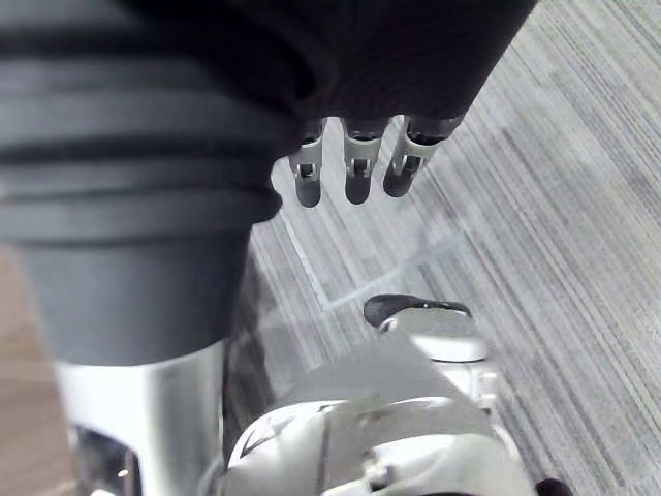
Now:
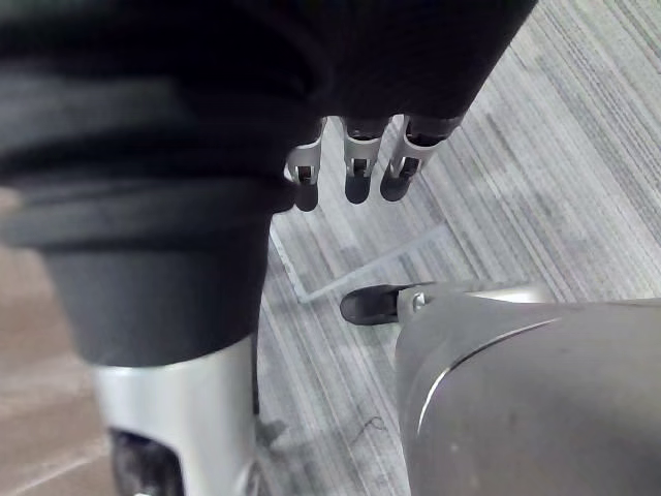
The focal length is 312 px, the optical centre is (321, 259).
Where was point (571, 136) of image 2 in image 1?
[587, 148]
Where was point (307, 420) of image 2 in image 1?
hidden
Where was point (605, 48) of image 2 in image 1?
[618, 62]
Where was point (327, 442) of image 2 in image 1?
hidden
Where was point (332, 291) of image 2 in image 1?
[353, 300]
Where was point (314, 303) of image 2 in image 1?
[337, 311]
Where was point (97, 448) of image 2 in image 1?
hidden
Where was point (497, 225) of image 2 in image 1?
[515, 235]
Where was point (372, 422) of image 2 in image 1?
hidden
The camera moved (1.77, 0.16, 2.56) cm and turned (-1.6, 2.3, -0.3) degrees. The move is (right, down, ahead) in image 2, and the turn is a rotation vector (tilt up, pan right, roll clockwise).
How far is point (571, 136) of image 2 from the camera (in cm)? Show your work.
Same point in image 1: (587, 148)
Lens distortion: small
Without the rotation = (587, 148) rotated by (1.6, -2.3, 0.3) degrees = (569, 143)
Shift in y = 143 - 136 = 7 px, too small to triangulate
Depth by eye ≈ 53.0 cm
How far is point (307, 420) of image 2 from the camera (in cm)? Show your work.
Same point in image 1: hidden, so can't triangulate
Depth by eye ≈ 55.9 cm
